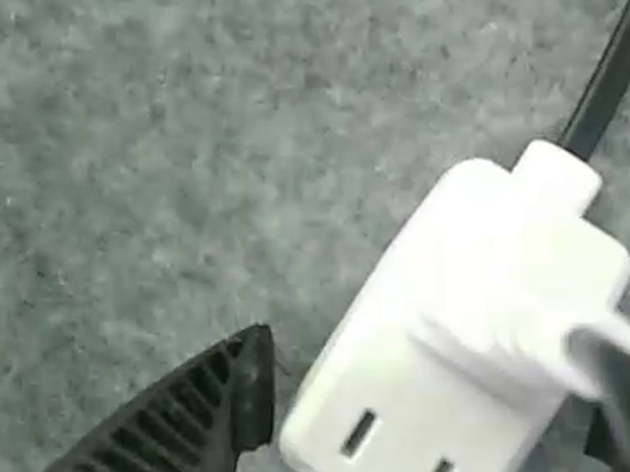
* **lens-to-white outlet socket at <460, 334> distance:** 11 centimeters
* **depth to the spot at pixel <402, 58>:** 13 centimeters
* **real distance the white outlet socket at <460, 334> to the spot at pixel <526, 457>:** 3 centimeters
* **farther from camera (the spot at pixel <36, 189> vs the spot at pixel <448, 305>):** the spot at pixel <36, 189>
